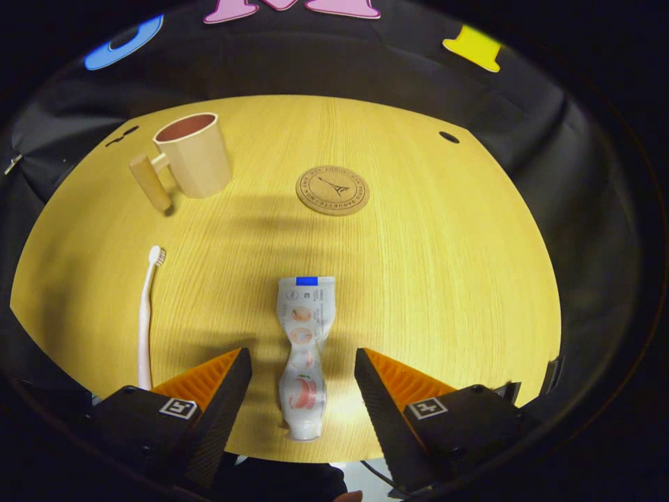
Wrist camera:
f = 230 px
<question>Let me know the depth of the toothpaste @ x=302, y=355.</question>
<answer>14.5 cm</answer>
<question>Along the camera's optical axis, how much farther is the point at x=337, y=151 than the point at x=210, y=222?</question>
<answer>9.0 cm</answer>
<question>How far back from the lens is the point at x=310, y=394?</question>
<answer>12.6 cm</answer>
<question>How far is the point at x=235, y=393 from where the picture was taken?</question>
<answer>9.4 cm</answer>
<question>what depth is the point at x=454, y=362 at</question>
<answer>17.8 cm</answer>
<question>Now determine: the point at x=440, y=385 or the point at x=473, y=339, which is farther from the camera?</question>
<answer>The point at x=473, y=339</answer>
